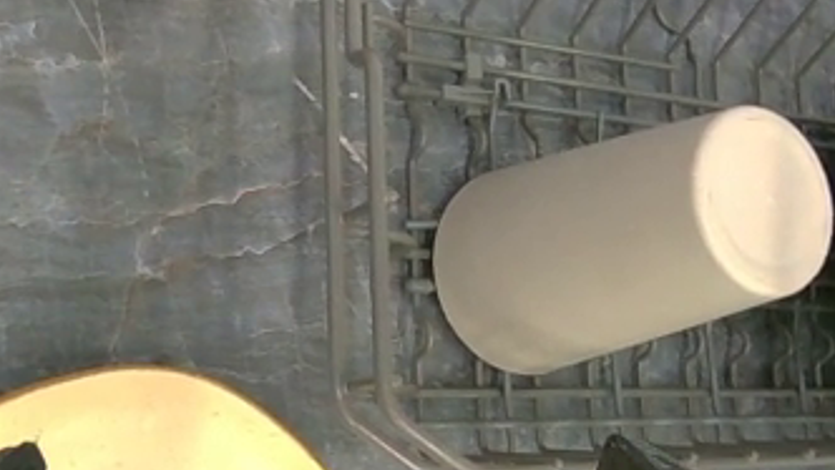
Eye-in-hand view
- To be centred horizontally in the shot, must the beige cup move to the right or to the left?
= left
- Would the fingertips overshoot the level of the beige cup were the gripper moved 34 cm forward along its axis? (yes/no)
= Yes.
